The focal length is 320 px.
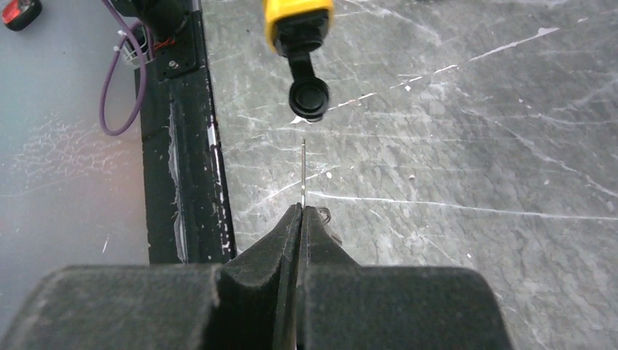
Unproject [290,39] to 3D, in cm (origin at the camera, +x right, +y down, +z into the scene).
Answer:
(-1.0, -5.6, 13.2)

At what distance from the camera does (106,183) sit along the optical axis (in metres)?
0.468

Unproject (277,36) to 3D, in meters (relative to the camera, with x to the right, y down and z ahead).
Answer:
(-0.016, -0.057, 0.131)

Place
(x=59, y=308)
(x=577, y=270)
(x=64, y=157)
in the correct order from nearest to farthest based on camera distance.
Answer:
(x=59, y=308), (x=577, y=270), (x=64, y=157)

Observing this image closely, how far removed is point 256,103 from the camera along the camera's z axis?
43.8 centimetres

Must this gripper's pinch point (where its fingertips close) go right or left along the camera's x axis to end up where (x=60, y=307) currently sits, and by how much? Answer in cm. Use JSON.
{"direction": "left", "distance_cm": 2.0}

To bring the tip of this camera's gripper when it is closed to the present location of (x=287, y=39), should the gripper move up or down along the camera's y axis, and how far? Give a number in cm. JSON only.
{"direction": "up", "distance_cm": 7.5}

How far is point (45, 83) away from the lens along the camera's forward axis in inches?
22.51

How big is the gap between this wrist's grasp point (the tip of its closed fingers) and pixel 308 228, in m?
0.039

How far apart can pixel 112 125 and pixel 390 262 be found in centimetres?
46.4

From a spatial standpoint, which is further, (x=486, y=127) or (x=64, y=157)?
(x=64, y=157)

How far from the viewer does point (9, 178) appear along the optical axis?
529 mm

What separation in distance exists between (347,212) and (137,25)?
1.595 feet

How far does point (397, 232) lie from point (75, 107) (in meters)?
0.560

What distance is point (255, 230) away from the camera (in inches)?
15.25

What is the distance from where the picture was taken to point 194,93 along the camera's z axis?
47.2 cm

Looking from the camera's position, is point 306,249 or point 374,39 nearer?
point 306,249

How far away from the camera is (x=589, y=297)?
28.3 cm

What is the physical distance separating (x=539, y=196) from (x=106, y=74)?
0.651 m

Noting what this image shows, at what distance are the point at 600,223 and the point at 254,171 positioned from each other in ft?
1.211

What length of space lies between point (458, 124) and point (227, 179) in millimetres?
290

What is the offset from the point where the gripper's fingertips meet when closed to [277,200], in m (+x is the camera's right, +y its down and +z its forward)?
(-0.040, 0.014, 0.241)

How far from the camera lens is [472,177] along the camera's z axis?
337mm

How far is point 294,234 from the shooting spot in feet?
0.346

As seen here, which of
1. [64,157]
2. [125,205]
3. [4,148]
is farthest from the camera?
[4,148]

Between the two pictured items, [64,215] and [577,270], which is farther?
[64,215]

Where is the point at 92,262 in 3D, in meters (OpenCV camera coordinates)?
(-0.309, 0.123, 0.436)
